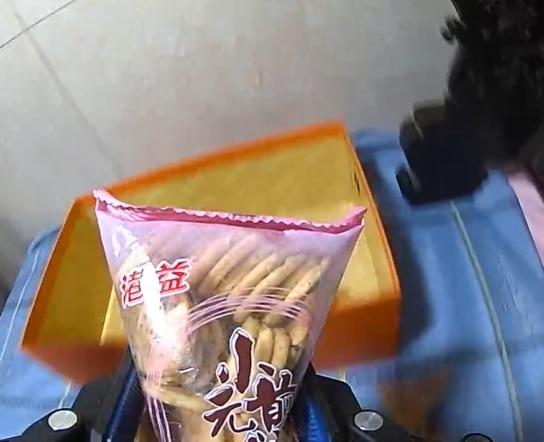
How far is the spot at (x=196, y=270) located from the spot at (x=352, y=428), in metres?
Around 0.047 metres.
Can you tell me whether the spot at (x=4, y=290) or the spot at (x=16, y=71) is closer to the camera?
The spot at (x=16, y=71).
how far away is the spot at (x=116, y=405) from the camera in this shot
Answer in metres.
Around 0.070 metres.
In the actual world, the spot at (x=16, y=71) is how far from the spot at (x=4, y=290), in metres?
Around 0.587 metres.
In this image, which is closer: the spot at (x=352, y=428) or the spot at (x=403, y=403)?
The spot at (x=352, y=428).
